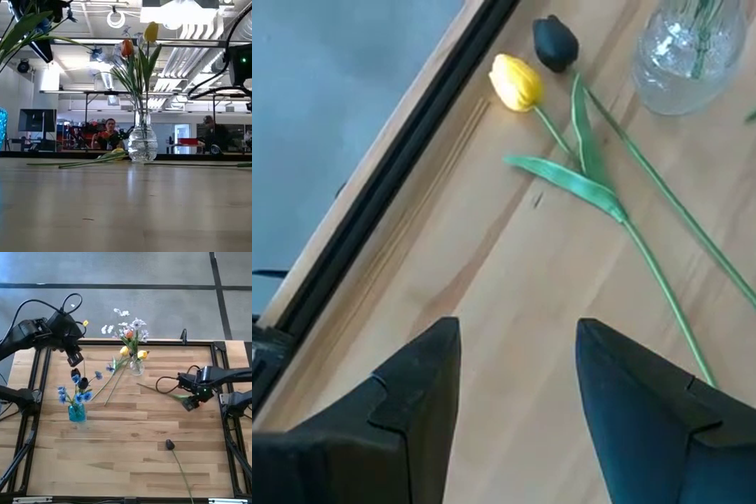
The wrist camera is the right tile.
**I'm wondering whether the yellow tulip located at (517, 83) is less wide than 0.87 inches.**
no

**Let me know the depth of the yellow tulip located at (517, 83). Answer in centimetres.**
36.7 centimetres

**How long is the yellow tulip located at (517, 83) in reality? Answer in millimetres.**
50 millimetres

